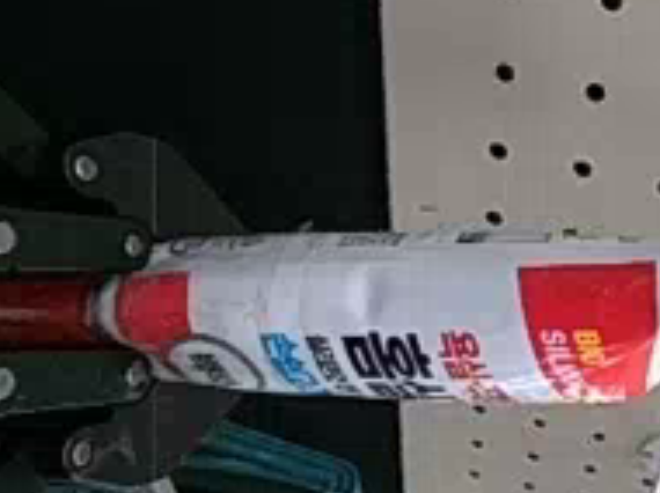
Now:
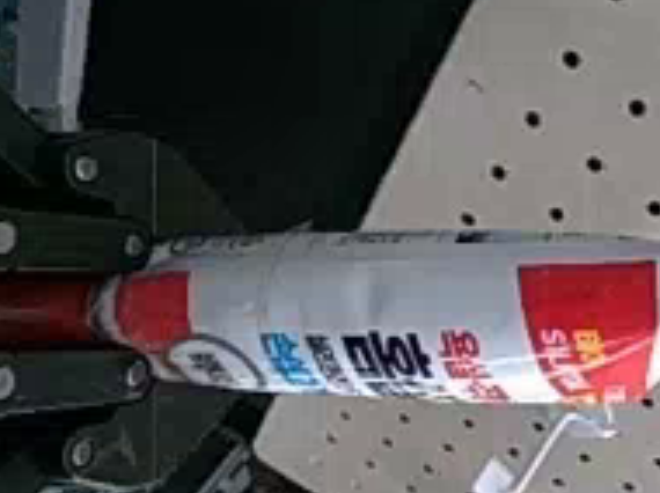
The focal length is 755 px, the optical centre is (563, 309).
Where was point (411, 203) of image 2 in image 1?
hidden
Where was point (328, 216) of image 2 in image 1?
hidden
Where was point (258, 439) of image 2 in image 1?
out of view
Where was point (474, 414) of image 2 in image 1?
[582, 490]
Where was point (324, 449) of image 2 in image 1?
out of view
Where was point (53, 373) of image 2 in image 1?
on the gripper
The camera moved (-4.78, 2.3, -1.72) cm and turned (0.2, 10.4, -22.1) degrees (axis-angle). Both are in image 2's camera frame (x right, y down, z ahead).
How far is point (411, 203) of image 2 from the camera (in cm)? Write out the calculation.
Match in image 1: hidden, so can't triangulate
Depth ≈ 32.7 cm
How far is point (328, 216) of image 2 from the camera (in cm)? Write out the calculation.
Match in image 1: hidden, so can't triangulate
Depth ≈ 37.5 cm
